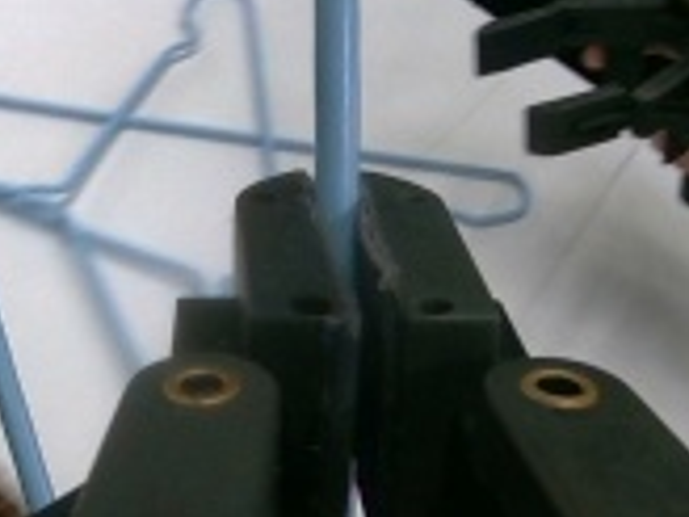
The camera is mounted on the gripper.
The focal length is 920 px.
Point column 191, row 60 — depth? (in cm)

The camera is separated from point column 191, row 60 by 48.8 cm.

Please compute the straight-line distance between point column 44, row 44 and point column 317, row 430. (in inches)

Point column 44, row 44 and point column 317, row 430 are 16.0 in apart.

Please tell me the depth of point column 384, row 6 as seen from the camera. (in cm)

From where the picture was taken, point column 384, row 6 is about 59.9 cm away.

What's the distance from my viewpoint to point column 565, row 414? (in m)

Point column 565, row 414 is at a depth of 0.077 m.

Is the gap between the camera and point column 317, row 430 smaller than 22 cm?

Yes

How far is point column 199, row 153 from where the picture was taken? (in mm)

The depth of point column 199, row 153 is 445 mm.

